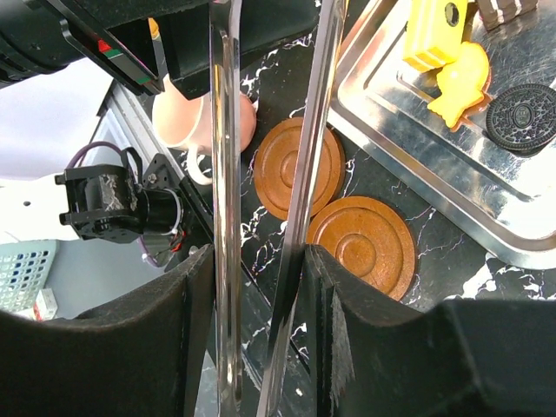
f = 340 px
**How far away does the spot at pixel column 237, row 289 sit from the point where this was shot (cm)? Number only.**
14

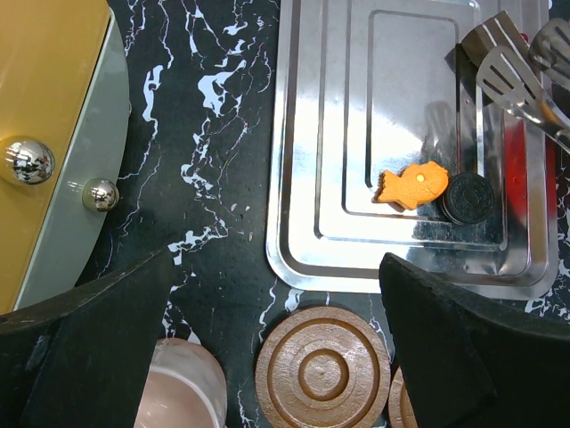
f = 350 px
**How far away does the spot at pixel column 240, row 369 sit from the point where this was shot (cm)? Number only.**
28

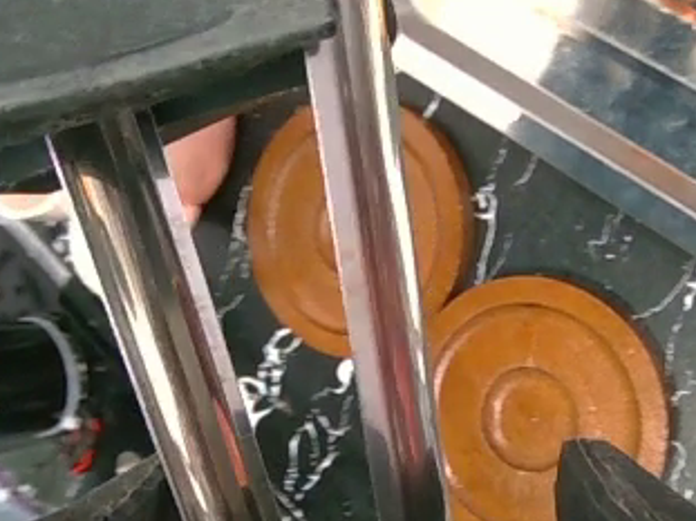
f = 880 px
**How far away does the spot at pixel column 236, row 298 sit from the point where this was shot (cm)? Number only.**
43

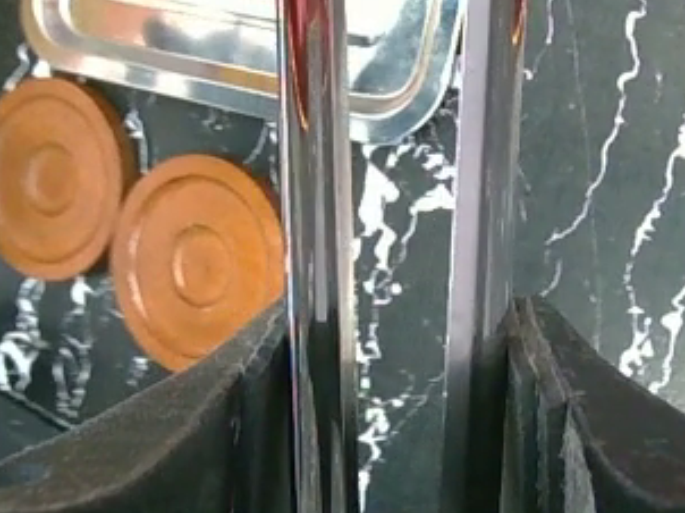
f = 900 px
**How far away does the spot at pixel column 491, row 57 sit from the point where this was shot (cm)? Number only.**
11

